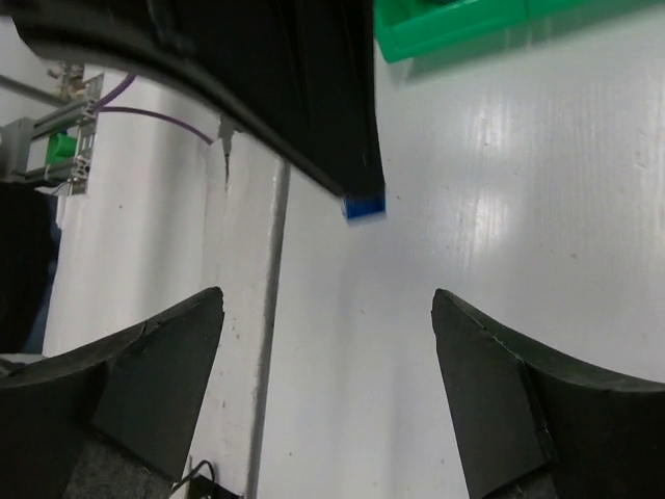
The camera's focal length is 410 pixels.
Along the viewing direction, how far away is pixel [576, 385], in cm? 6.3 cm
Judging from the image, how far is pixel [37, 149] from pixel [133, 133], in cm? 39.8 cm
Camera-to-pixel [644, 78] range, in cm? 27.3 cm
Which is the more faraway one, pixel [425, 206] or pixel [36, 99]? Pixel [36, 99]
